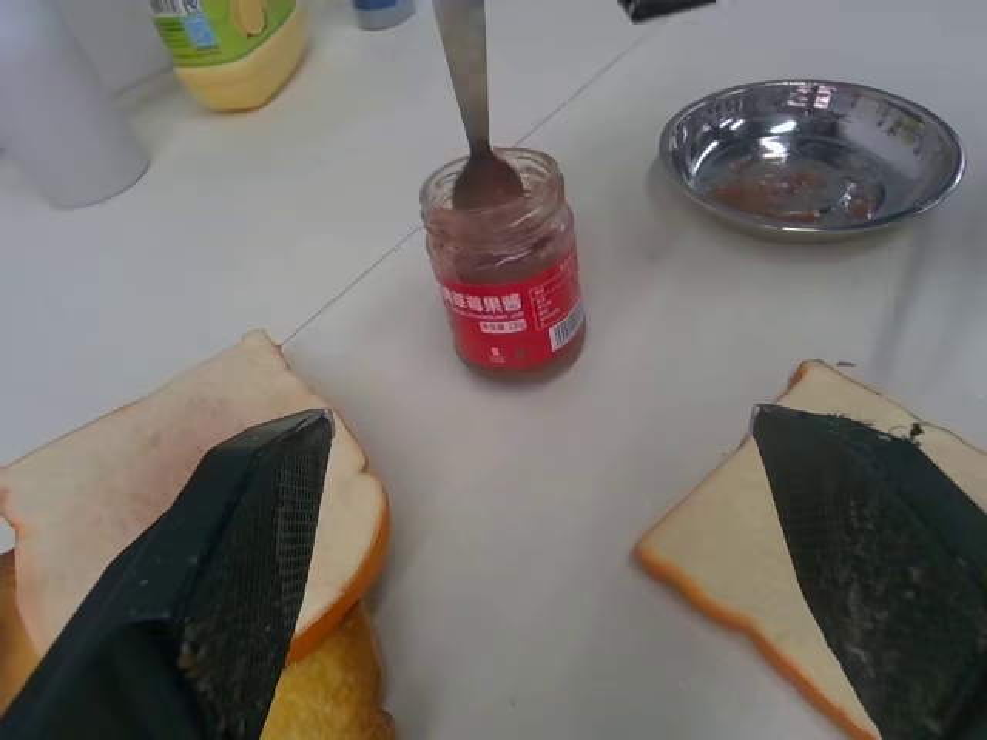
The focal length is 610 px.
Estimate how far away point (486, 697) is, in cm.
18.2
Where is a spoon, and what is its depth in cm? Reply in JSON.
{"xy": [466, 114], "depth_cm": 18.8}
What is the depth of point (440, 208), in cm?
21.1
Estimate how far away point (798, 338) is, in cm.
25.4
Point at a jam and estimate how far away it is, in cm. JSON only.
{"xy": [508, 267], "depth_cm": 20.8}
